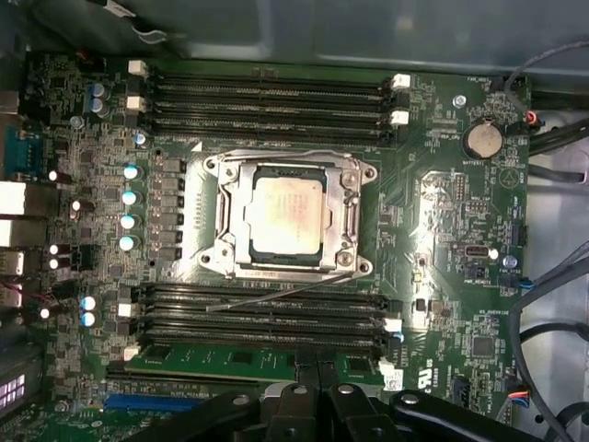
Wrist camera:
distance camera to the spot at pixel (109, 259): 0.216 m
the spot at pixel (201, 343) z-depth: 0.213 m
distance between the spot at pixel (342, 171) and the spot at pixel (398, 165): 0.035 m
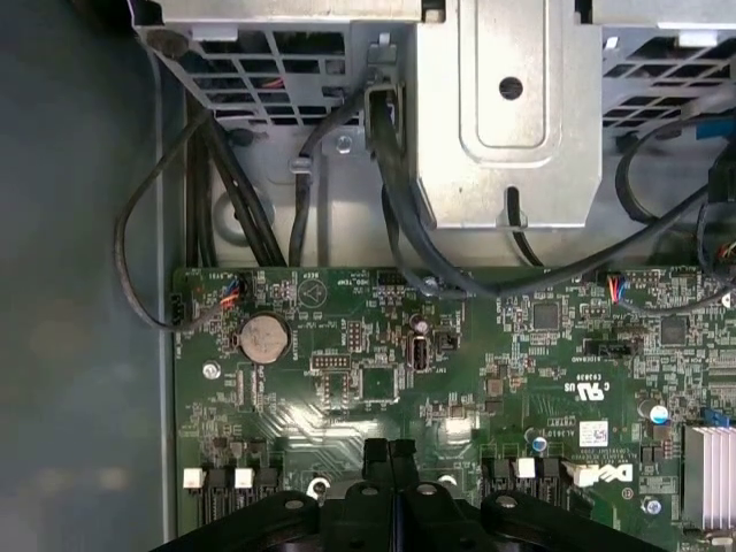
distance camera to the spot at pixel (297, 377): 0.198 m
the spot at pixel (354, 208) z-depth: 0.211 m
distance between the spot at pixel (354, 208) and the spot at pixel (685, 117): 0.143 m
